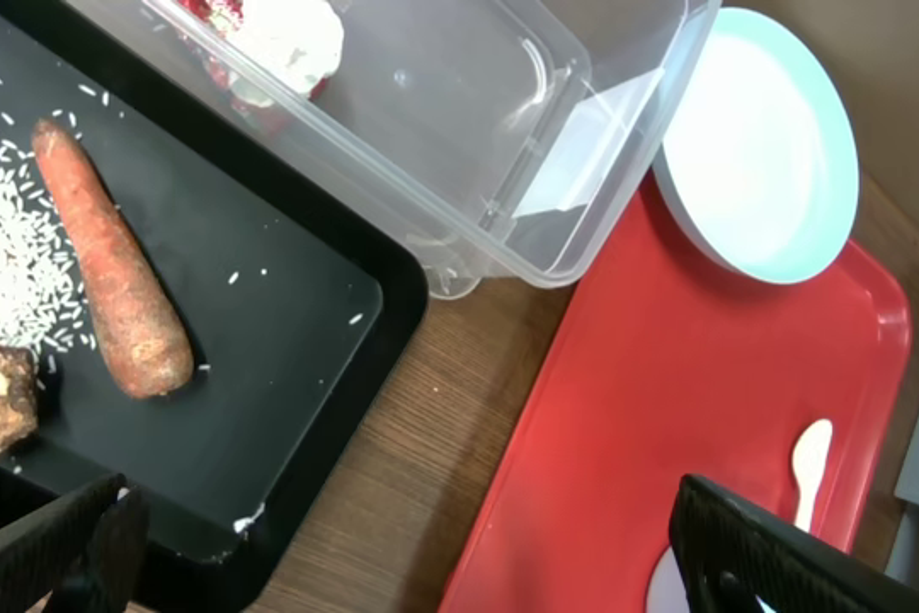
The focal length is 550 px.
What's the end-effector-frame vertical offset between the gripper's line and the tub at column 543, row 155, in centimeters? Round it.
Up by 1 cm
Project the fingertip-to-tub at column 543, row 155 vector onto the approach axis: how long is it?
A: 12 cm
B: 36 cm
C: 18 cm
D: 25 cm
D
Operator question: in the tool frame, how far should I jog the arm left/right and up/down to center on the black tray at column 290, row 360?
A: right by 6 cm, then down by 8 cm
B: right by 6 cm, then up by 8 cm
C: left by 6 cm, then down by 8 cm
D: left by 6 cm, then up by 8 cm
C
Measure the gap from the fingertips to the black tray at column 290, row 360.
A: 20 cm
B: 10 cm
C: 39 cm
A
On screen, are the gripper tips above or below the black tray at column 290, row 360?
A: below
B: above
A
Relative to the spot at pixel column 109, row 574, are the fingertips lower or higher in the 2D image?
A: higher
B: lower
A
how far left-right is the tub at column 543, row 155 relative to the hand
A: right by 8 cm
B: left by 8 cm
A
